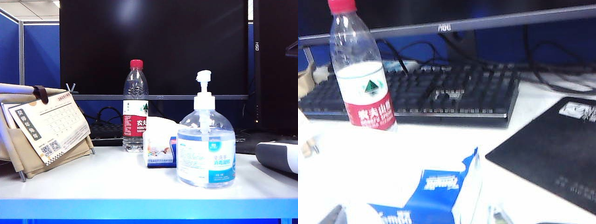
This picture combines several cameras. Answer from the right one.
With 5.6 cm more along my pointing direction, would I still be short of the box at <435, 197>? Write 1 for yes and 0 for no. 1
